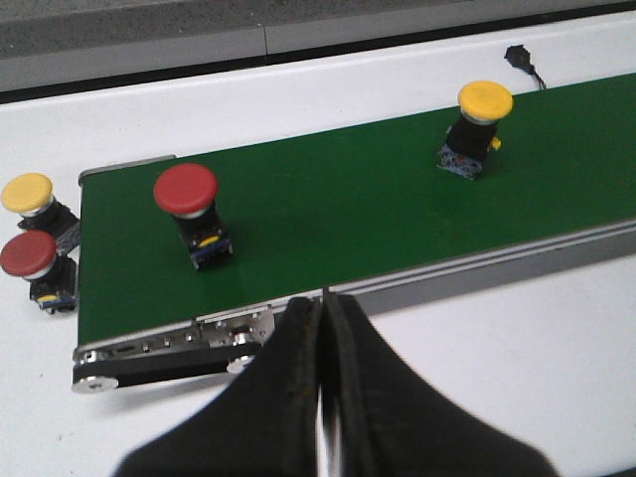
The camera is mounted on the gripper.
Query: What's the camera's distance to the spot at (51, 324)?
[A] 15.8 in [B] 9.0 in [C] 5.2 in [D] 27.6 in
Result: A
Query: distance from camera to the red button at (192, 211)?
[A] 11.4 in [B] 5.5 in
Result: A
Query: Along the viewing direction, how far away is the belt at (328, 209)?
[A] 15.0 in [B] 36.5 in [C] 23.4 in [D] 57.0 in
Result: A
